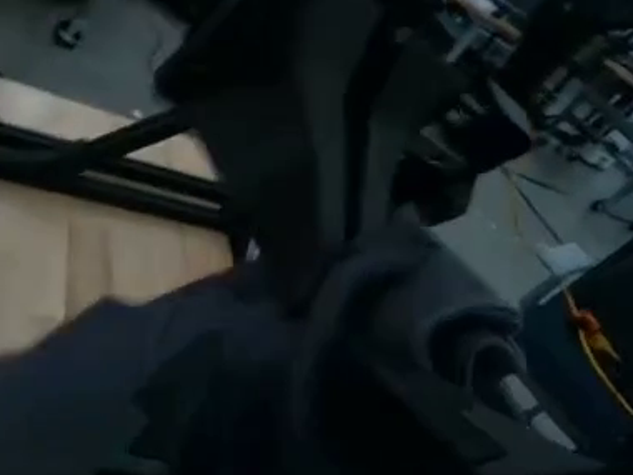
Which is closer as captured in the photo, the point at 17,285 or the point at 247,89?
the point at 247,89

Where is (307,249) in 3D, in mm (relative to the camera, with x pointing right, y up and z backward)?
(-3, -3, -126)

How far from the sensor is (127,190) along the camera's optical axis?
23.16 inches

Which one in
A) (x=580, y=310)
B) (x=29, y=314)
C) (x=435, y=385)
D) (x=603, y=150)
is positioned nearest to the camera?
(x=435, y=385)

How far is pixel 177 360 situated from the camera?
86 mm

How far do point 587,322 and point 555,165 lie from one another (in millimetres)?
3659

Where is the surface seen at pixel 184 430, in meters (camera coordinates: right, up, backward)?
(-0.017, -0.025, -0.066)

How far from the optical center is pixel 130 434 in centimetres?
6.2

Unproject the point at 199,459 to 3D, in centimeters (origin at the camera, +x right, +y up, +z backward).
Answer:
(-1.8, -3.3, -7.7)

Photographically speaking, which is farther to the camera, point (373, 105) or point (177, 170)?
point (177, 170)

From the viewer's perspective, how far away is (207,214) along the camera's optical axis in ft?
2.10

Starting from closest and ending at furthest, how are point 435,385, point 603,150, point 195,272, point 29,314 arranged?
1. point 435,385
2. point 29,314
3. point 195,272
4. point 603,150

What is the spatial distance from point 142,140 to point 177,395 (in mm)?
502

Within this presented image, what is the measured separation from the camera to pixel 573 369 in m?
1.57

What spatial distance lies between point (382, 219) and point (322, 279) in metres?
0.03

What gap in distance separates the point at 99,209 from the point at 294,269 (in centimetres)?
49.6

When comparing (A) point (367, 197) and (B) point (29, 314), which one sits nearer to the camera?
(A) point (367, 197)

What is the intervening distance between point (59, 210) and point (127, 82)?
2150 millimetres

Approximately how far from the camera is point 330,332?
109 mm

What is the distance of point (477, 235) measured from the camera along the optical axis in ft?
10.78

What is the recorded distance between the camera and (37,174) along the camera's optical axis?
1.726 feet

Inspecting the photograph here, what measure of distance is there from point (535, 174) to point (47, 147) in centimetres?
482.9

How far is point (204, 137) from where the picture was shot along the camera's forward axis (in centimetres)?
15.0
